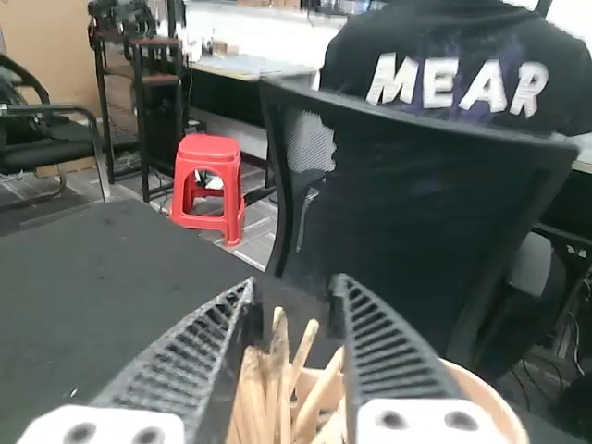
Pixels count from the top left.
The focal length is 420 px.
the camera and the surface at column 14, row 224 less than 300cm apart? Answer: Yes
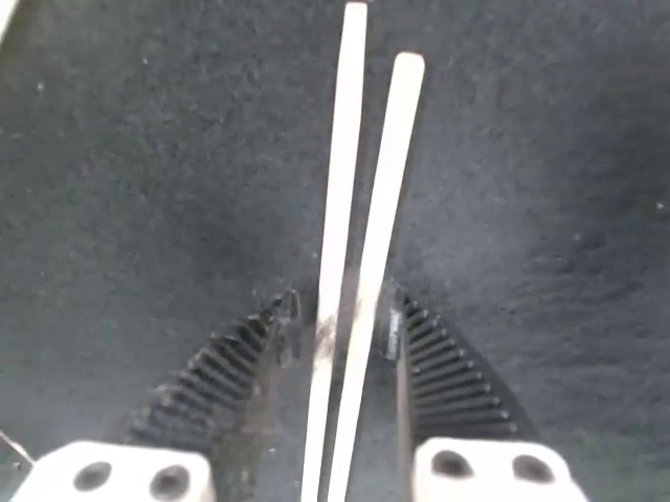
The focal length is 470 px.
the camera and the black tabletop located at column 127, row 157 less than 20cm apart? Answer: Yes
